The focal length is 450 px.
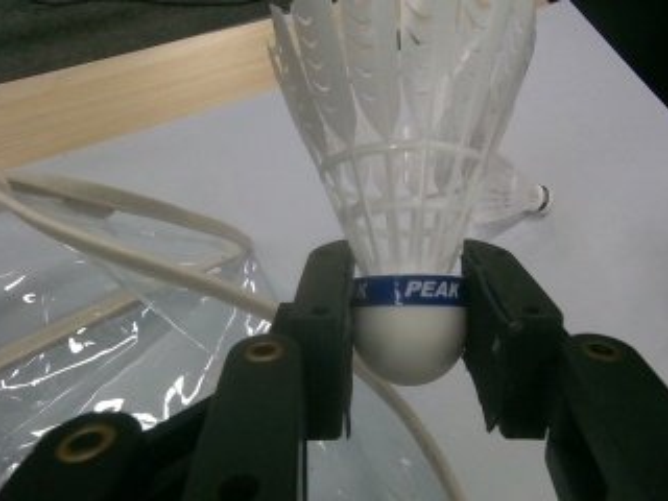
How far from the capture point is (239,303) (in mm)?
148

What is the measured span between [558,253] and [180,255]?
327 mm

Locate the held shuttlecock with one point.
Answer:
(406, 157)

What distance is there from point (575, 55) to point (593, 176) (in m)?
0.17

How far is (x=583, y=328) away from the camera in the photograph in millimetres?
378

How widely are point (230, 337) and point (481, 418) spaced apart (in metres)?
0.20

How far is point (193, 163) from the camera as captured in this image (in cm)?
38.1

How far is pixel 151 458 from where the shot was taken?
6.4 centimetres

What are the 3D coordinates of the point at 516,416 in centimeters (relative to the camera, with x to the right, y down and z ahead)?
(3.2, 2.9, 7.8)

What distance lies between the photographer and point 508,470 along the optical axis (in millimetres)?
323

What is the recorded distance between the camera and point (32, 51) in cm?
117.9

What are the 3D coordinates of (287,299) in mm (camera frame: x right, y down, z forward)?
(-35, 37, 348)

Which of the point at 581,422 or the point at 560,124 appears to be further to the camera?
the point at 560,124

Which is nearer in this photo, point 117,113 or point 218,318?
point 218,318

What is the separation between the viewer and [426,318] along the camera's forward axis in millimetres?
88

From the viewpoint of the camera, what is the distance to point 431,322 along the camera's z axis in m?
0.09

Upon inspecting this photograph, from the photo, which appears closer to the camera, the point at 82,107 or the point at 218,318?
the point at 218,318

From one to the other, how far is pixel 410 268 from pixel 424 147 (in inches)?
0.94
